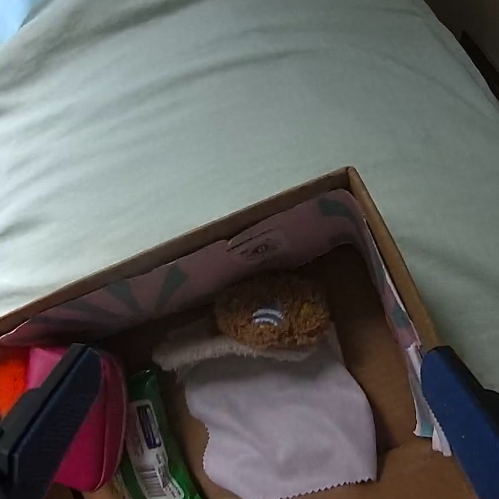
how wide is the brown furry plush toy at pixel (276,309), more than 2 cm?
yes
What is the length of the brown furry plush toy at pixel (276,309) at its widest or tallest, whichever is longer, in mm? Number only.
66
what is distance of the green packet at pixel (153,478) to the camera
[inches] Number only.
8.5
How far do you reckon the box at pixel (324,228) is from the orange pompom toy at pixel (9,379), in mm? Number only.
246
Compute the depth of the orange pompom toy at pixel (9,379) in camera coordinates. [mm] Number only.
221
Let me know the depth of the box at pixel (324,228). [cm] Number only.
21.0
